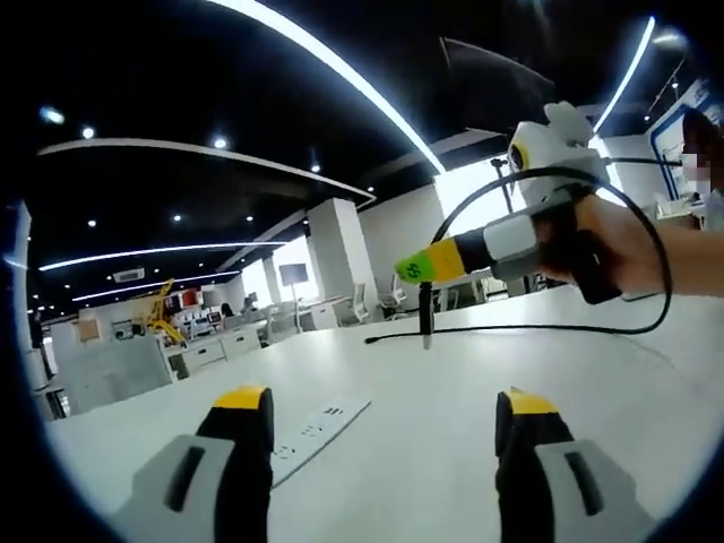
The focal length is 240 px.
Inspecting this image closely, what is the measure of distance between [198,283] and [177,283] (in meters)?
0.714

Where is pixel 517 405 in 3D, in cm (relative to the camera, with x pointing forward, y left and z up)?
(8.9, -6.6, -6.1)

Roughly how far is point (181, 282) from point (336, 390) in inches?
288.15

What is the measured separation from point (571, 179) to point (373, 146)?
12.323 ft

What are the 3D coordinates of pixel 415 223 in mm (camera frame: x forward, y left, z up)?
(5070, -779, 1189)

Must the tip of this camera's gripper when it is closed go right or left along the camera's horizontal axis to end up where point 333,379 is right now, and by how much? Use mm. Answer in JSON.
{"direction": "left", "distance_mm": 77}

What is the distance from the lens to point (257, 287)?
589.4 cm

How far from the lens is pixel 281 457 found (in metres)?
0.170

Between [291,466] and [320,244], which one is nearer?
[291,466]

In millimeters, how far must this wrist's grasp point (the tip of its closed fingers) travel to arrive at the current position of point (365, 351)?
399

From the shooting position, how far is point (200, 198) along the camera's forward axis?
287.6cm

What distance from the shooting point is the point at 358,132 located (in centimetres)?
286.3

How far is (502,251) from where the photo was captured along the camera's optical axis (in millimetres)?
135

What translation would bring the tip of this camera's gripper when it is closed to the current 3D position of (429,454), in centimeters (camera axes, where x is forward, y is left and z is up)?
(2.7, -4.2, -9.1)

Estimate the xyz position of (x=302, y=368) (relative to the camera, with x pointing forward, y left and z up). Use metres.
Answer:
(0.479, 0.170, -0.198)

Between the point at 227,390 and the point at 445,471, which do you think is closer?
the point at 445,471

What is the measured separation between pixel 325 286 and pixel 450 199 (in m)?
3.079

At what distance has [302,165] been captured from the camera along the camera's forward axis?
3.268 metres

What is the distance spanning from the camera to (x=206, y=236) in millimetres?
4216

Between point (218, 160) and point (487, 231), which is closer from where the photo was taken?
point (487, 231)

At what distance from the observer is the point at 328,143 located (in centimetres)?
290.4

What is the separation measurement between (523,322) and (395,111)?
2.541 meters

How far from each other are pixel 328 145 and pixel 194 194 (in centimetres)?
223.2

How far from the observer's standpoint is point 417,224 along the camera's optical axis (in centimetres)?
505.1

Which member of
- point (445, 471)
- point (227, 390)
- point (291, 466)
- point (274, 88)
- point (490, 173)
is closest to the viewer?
point (445, 471)

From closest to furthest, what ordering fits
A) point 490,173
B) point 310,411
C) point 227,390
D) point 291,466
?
point 291,466
point 310,411
point 227,390
point 490,173

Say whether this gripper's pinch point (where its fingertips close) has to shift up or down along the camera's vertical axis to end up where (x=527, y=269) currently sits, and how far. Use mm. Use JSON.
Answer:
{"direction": "up", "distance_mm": 56}
